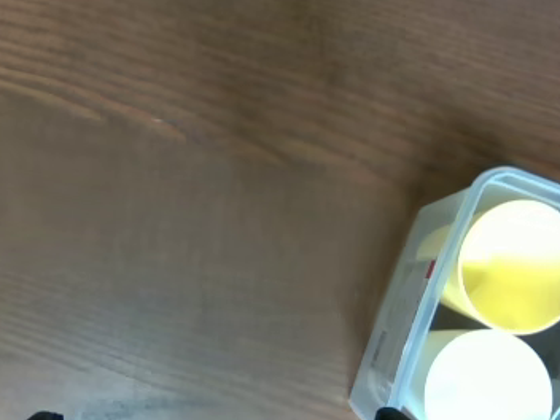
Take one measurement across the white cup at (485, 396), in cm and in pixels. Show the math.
True size ≈ 8.0 cm
Endpoints: (414, 373), (548, 418)
Size in the image = √((548 − 414)² + (418 − 373)²) = 141 px
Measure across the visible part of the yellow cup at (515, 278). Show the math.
True size ≈ 7.7 cm
Endpoints: (494, 326), (550, 205)
Size in the image = √((550 − 494)² + (326 − 205)²) = 133 px
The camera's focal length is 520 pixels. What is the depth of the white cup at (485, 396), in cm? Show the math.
Distance = focal length × true size ÷ size in the image = 520 × 8.0 ÷ 141 = 29.5 cm
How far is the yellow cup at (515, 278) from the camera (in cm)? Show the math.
Distance = focal length × true size ÷ size in the image = 520 × 7.7 ÷ 133 = 30.1 cm
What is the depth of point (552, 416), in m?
0.300
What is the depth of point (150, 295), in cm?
37.8
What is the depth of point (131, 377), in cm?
37.6
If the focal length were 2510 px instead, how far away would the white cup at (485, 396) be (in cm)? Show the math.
Distance = focal length × true size ÷ size in the image = 2510 × 8.0 ÷ 141 = 142.4 cm
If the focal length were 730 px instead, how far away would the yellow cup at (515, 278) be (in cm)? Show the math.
Distance = focal length × true size ÷ size in the image = 730 × 7.7 ÷ 133 = 42.3 cm
